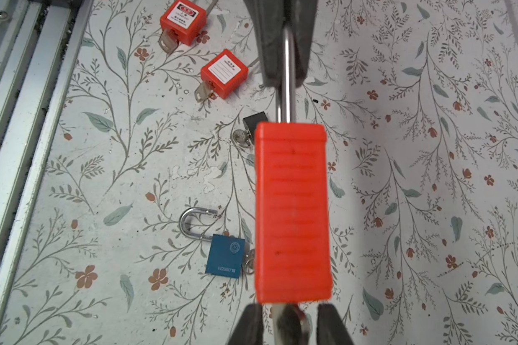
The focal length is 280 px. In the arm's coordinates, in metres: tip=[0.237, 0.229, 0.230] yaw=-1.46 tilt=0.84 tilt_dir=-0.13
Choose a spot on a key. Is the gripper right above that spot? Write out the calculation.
Key: at (292, 333)
Going straight down, the gripper lands at: (288, 319)
Error right in the picture ≈ -0.001 m
Error up in the picture ≈ -0.002 m
Picture right, in the arm's axes = (cos(yaw), sin(yaw)) = (cos(-1.46), sin(-1.46)) = (0.111, -0.994)
Picture up, in the arm's axes = (-sin(yaw), cos(yaw)) = (0.994, 0.111)
Move = error right * picture right + error up * picture up = -0.001 * (0.111, -0.994) + (-0.002) * (0.994, 0.111) = (-0.002, 0.001) m
Target = tip + move = (0.237, 0.229) + (-0.002, 0.001) = (0.235, 0.230) m
Length of the move = sqrt((-0.002)^2 + 0.001^2) = 0.002 m
Lined up (within 0.02 m)? 0.002 < 0.02, so yes
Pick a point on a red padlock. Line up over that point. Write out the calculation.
Red padlock: at (292, 211)
Going straight down, the gripper lands at: (288, 319)
Error right in the picture ≈ -0.006 m
Error up in the picture ≈ 0.029 m
Picture right, in the arm's axes = (cos(yaw), sin(yaw)) = (cos(-1.46), sin(-1.46)) = (0.111, -0.994)
Picture up, in the arm's axes = (-sin(yaw), cos(yaw)) = (0.994, 0.111)
Move = error right * picture right + error up * picture up = -0.006 * (0.111, -0.994) + 0.029 * (0.994, 0.111) = (0.028, 0.009) m
Target = tip + move = (0.237, 0.229) + (0.028, 0.009) = (0.265, 0.238) m
Length of the move = sqrt(0.028^2 + 0.009^2) = 0.029 m
Lined up to begin with (within 0.02 m)? 0.029 >= 0.02, so no
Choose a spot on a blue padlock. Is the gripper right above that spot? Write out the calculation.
Blue padlock: at (226, 255)
Going straight down, the gripper lands at: (288, 319)
Error right in the picture ≈ -0.011 m
Error up in the picture ≈ 0.024 m
Picture right, in the arm's axes = (cos(yaw), sin(yaw)) = (cos(-1.46), sin(-1.46)) = (0.111, -0.994)
Picture up, in the arm's axes = (-sin(yaw), cos(yaw)) = (0.994, 0.111)
Move = error right * picture right + error up * picture up = -0.011 * (0.111, -0.994) + 0.024 * (0.994, 0.111) = (0.023, 0.014) m
Target = tip + move = (0.237, 0.229) + (0.023, 0.014) = (0.260, 0.243) m
Length of the move = sqrt(0.023^2 + 0.014^2) = 0.027 m
Lined up (within 0.02 m)? 0.027 >= 0.02, so no
